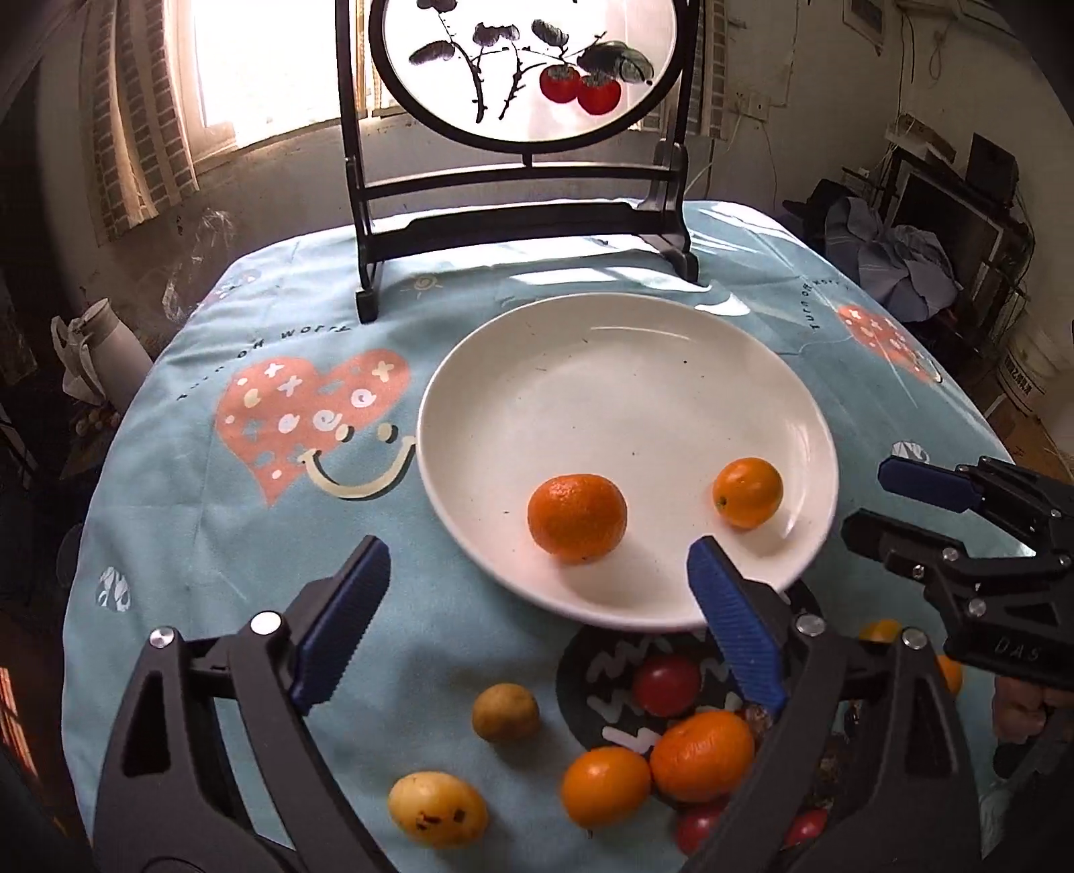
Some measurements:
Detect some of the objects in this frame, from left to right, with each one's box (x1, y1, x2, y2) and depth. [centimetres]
- blue cloth: [62, 202, 1016, 873], 19.3 cm
- white plate: [417, 293, 838, 631], 27.9 cm
- yellow potato: [472, 684, 540, 743], 13.6 cm
- red cherry tomato: [539, 64, 581, 103], 29.3 cm
- red cherry tomato: [577, 75, 622, 115], 30.2 cm
- red cherry tomato: [632, 654, 702, 718], 14.1 cm

